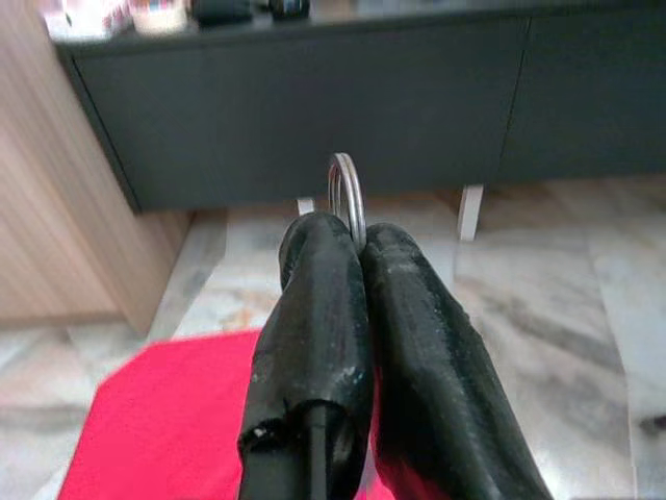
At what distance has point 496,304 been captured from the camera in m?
0.915

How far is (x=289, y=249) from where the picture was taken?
0.083m

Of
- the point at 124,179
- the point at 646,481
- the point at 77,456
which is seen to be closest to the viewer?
the point at 77,456

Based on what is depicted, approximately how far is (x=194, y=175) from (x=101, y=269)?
255mm

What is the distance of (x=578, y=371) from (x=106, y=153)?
1011 millimetres

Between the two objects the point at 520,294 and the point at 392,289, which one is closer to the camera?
the point at 392,289

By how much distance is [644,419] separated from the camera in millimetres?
701

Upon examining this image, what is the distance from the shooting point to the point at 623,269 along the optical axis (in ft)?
3.110

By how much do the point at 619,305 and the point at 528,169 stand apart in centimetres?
35.6

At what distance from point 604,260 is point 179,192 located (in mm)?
991

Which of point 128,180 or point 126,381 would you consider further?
point 128,180

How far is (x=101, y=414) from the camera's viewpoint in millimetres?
316

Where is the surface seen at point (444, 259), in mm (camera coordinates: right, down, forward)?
(303, 44, 1040)

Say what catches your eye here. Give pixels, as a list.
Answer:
- key ring (351,196)

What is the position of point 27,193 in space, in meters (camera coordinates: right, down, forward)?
(-0.487, -0.080, 0.691)

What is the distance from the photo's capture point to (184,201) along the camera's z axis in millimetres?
909

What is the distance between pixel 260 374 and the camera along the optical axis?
0.059 meters

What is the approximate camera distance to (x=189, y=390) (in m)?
0.323
